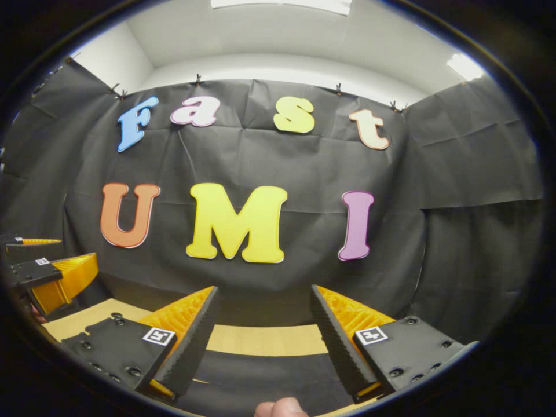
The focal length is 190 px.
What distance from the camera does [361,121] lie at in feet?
3.134

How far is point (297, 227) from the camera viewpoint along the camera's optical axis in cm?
70.7

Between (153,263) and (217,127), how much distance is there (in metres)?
0.707

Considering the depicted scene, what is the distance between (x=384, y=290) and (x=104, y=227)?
1289 mm

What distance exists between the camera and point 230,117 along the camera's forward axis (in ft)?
2.545

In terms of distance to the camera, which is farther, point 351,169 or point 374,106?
point 374,106

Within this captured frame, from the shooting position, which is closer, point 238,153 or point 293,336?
point 293,336

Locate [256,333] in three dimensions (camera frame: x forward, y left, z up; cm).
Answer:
(57.4, 7.4, -55.3)

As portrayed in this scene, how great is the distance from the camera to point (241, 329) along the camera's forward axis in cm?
59.1

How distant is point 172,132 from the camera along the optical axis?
676mm

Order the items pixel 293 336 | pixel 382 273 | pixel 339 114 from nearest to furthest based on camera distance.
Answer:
pixel 293 336
pixel 382 273
pixel 339 114

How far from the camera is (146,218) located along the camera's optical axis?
58.2cm

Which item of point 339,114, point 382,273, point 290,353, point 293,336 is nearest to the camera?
point 290,353

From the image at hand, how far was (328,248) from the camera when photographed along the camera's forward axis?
0.699 m

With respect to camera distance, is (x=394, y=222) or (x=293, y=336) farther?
(x=394, y=222)

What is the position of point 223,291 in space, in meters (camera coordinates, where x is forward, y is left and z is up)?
(0.615, 0.201, -0.351)

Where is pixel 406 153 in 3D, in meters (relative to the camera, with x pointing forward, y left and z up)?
(0.947, -0.838, 0.406)

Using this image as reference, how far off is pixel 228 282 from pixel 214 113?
841 millimetres

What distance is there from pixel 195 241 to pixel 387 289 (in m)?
0.901

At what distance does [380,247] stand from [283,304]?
519mm

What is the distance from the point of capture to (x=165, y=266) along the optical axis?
583 mm

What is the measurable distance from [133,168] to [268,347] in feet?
3.149

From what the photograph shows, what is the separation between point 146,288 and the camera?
1.779ft
